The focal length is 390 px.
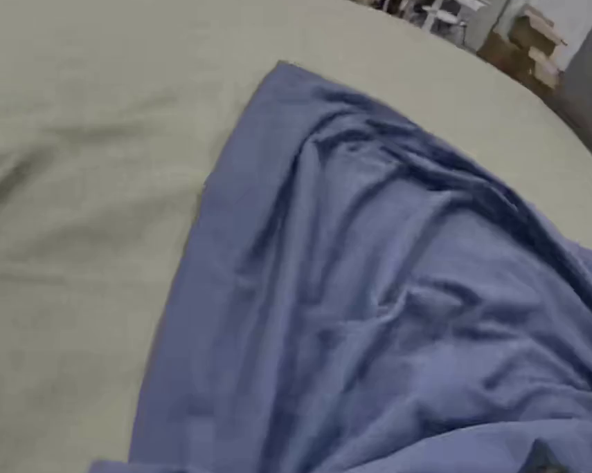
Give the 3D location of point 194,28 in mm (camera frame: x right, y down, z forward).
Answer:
(-126, -301, 508)

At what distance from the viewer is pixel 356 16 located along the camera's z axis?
0.948m

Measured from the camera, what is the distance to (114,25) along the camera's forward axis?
1.522 feet

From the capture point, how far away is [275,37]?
560mm

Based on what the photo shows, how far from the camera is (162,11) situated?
21.62 inches

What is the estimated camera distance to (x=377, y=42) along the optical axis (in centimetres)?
76.3

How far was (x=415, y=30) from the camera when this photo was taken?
1.134 m

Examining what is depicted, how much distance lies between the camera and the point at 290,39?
0.575 metres

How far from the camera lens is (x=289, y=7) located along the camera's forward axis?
2.560ft

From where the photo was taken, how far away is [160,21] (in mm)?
508
